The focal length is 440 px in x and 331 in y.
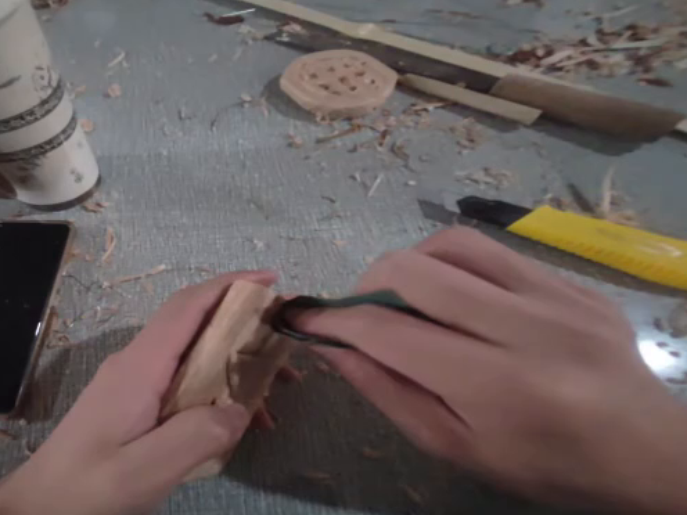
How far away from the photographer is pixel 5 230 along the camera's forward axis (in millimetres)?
235

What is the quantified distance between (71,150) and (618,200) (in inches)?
13.41

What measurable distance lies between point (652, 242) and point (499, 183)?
0.089 m

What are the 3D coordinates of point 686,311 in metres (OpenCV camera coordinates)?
(0.170, 0.041, 0.318)

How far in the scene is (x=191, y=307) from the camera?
165 mm

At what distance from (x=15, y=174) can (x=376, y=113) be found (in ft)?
0.886

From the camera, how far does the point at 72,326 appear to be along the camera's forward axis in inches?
8.76

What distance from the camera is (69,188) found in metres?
0.247

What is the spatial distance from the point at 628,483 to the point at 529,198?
0.764 ft

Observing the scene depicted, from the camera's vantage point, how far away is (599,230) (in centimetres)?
31.4

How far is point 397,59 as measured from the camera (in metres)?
0.395

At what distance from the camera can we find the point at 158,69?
0.367 m

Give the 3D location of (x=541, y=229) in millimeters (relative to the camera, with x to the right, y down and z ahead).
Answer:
(103, -19, 311)

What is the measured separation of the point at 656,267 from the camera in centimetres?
31.4

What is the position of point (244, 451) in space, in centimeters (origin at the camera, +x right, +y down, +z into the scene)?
(-4.9, 13.0, 21.2)

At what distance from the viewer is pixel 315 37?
414 mm

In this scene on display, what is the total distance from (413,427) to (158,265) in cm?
18.0
